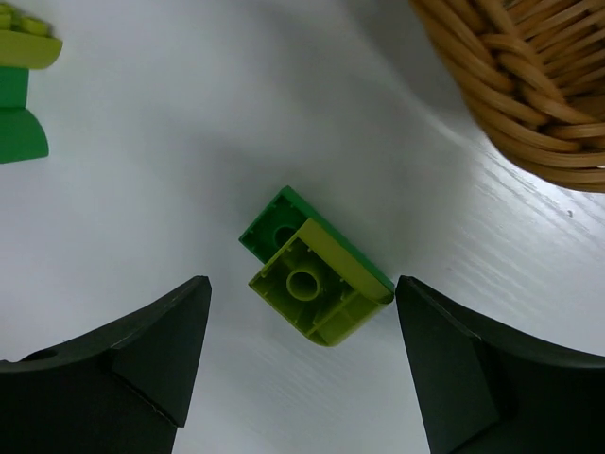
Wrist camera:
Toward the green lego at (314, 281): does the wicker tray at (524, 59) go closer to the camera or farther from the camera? farther
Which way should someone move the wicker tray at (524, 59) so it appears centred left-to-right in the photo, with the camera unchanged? left
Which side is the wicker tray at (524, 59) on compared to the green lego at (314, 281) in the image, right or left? right
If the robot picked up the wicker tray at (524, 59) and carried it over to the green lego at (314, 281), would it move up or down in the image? down
